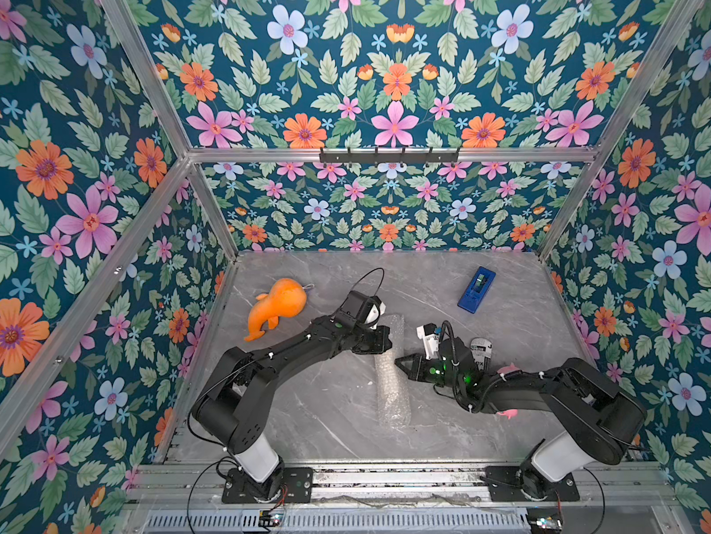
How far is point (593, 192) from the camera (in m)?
1.003
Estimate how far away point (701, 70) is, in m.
0.676
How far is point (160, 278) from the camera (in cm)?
87.7
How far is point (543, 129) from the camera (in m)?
0.908
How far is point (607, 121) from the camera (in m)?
0.892
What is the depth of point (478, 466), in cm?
78.7
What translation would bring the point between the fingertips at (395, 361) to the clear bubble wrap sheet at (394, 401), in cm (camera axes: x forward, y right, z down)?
-6.2, -0.7, 8.6
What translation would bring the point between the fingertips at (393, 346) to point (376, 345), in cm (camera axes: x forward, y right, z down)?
-8.9, -4.7, -2.1
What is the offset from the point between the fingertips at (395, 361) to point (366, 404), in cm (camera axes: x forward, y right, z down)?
0.1, -7.8, 11.7
